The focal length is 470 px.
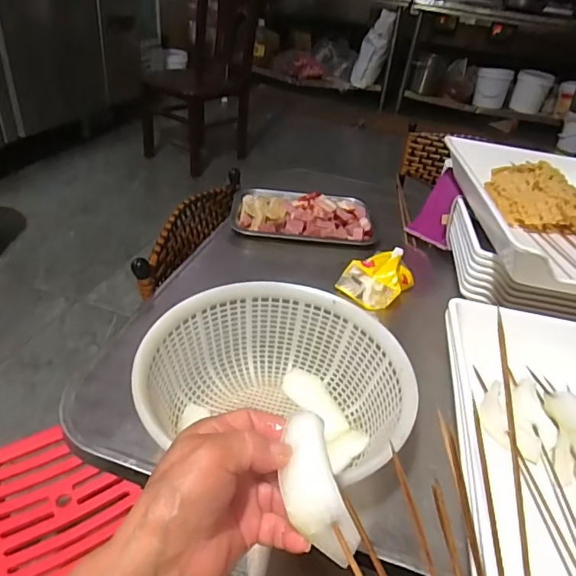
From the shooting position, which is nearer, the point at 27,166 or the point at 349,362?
the point at 349,362

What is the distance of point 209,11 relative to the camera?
7.275 feet

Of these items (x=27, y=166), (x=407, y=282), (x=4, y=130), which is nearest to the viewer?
(x=407, y=282)

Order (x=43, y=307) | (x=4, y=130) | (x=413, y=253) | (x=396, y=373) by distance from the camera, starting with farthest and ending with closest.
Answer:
(x=4, y=130), (x=43, y=307), (x=413, y=253), (x=396, y=373)

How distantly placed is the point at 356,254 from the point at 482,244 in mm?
247

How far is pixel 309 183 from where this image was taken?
1.107m

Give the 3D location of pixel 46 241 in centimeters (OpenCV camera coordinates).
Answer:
(-88.4, -16.9, 172.6)

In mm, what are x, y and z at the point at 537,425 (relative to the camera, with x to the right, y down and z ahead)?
(248, 137, 469)

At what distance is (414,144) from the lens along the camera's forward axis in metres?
1.313

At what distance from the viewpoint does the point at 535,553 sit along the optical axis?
39.2 centimetres

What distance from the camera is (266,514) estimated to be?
28.7 centimetres

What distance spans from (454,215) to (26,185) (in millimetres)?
1980

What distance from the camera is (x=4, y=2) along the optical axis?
204.5 centimetres

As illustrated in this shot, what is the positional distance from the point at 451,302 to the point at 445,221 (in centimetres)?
21.7

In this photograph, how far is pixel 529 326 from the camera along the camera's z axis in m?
0.561

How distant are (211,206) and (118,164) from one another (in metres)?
1.663

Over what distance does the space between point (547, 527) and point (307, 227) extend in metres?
0.535

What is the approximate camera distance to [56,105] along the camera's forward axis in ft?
7.526

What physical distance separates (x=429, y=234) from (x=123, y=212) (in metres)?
1.507

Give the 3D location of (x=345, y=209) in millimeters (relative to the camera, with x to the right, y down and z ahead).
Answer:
(103, -140, 844)

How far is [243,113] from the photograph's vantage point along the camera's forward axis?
7.636 feet

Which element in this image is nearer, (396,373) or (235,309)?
(396,373)

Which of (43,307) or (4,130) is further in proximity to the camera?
(4,130)
